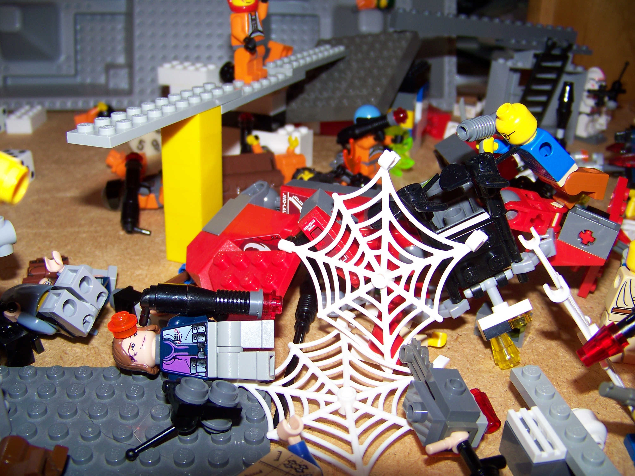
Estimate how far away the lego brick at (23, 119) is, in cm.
42.0
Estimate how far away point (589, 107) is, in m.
0.396
